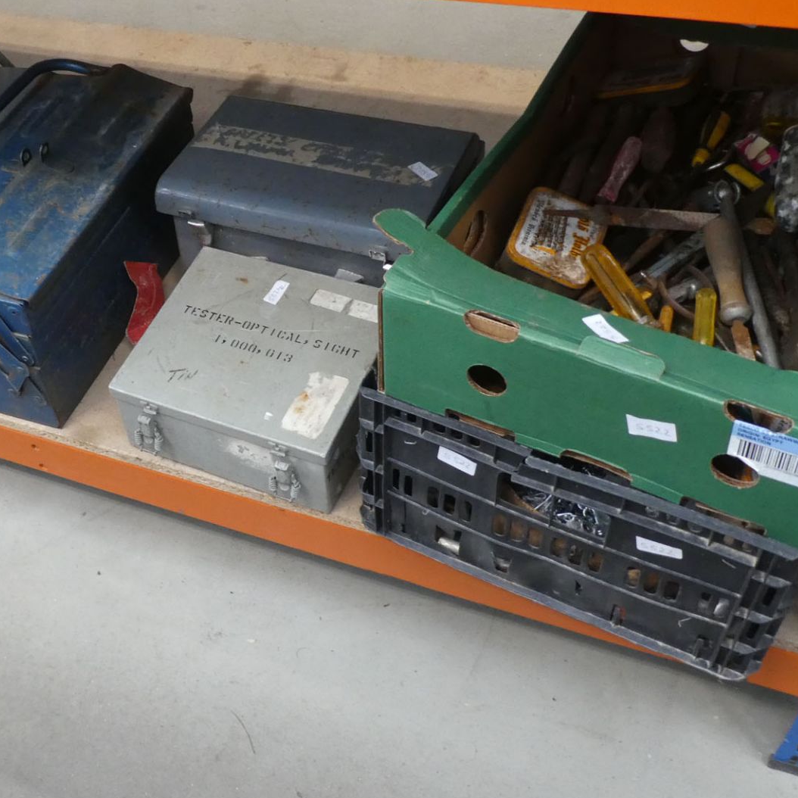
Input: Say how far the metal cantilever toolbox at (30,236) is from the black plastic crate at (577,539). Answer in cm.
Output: Close to 60.2 centimeters.
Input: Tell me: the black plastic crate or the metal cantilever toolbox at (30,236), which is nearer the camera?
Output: Should be the black plastic crate.
